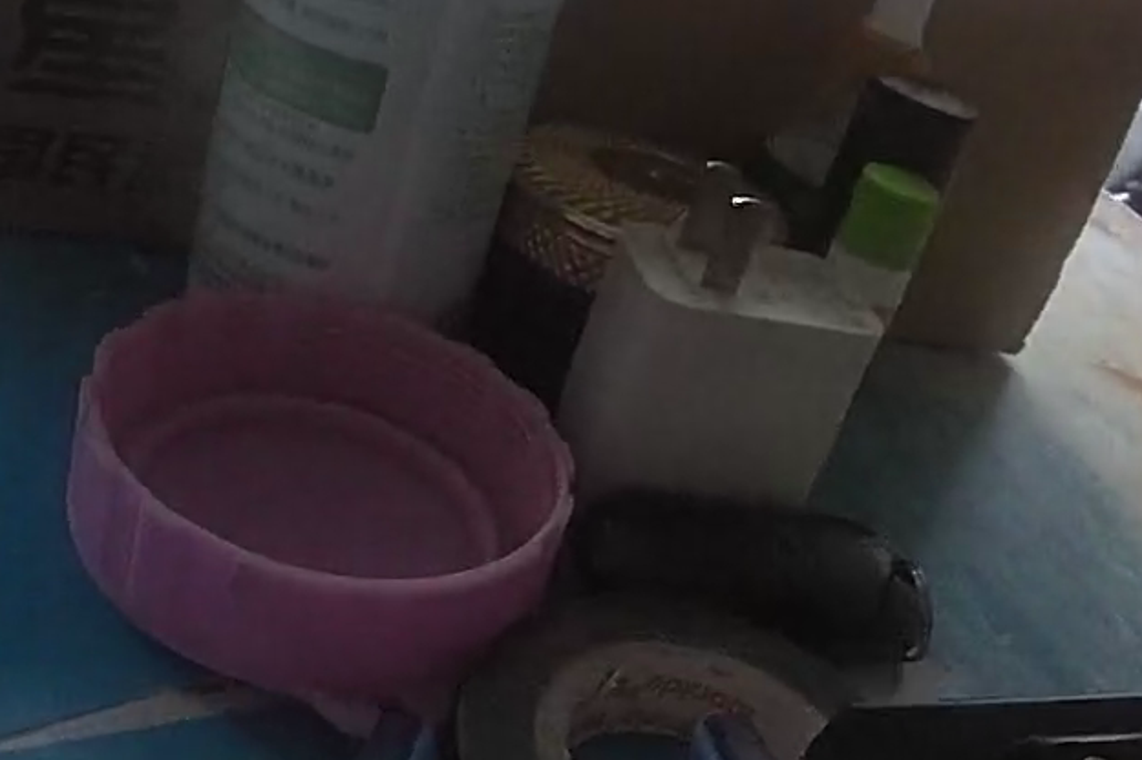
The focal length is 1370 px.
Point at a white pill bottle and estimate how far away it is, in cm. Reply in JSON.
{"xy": [399, 35], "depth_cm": 19.4}
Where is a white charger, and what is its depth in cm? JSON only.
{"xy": [719, 382], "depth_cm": 20.8}
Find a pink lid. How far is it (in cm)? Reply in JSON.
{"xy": [326, 492], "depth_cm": 20.4}
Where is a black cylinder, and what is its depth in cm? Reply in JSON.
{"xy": [755, 565], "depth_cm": 20.0}
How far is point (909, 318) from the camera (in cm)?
32.2
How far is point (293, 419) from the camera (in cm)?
21.4
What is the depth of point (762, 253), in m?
0.220
